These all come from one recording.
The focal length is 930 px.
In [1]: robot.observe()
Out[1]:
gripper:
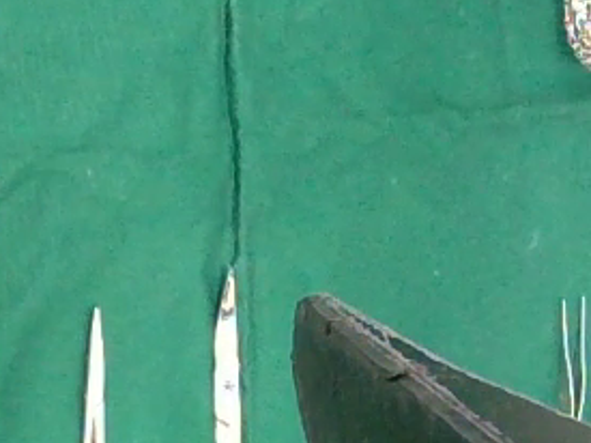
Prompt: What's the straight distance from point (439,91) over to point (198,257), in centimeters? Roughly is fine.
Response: 14cm

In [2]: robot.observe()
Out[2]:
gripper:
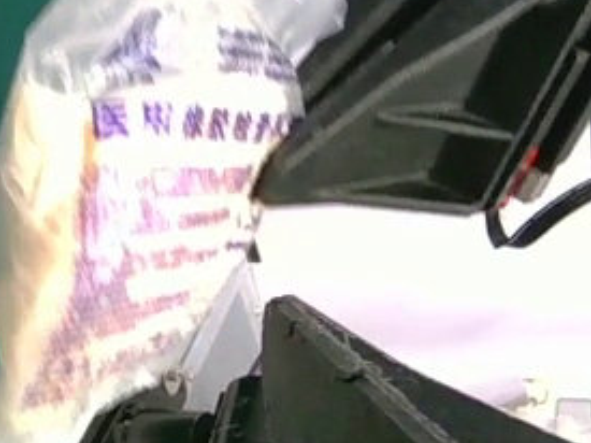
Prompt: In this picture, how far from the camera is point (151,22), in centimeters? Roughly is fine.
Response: 17cm

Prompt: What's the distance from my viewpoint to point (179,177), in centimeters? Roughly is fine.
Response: 19cm

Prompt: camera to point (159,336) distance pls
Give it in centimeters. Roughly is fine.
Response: 20cm

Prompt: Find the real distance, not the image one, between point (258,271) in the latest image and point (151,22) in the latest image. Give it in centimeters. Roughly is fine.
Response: 77cm

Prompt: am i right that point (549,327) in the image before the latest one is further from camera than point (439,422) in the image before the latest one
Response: yes

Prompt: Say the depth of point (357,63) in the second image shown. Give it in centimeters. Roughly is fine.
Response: 24cm

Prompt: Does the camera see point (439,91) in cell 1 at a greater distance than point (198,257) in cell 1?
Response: yes

